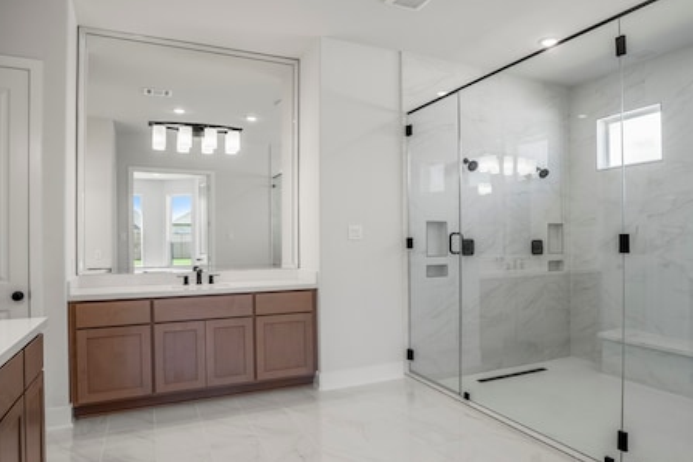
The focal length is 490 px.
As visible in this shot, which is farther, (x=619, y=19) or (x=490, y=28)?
(x=490, y=28)

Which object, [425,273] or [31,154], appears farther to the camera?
[425,273]

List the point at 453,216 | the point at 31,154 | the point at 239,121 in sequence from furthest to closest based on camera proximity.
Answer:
1. the point at 239,121
2. the point at 453,216
3. the point at 31,154

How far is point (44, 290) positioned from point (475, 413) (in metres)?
2.90

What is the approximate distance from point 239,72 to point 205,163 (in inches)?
32.7

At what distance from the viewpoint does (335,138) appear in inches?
158

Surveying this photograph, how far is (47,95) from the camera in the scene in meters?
3.27

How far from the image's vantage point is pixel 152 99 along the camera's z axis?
14.2 ft

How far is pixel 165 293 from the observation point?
3.57 meters

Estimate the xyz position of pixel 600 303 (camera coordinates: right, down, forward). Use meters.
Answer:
(1.42, 0.40, 2.59)

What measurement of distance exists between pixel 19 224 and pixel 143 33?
166 cm

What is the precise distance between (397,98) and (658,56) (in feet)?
7.29

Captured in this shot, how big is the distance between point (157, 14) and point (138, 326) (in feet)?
7.06

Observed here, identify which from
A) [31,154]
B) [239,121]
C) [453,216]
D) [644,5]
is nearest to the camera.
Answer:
[644,5]

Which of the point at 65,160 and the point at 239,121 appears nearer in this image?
the point at 65,160

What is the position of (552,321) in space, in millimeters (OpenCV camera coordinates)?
(1350, 594, 3056)

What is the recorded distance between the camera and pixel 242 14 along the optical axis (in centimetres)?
355

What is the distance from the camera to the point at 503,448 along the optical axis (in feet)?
8.79

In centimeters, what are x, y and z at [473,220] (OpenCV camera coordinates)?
(98, -8, 367)

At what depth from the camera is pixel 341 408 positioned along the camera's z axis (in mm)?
3457

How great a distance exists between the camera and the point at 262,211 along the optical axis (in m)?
4.41

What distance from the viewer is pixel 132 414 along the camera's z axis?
3.50m

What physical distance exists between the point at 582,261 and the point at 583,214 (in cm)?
28
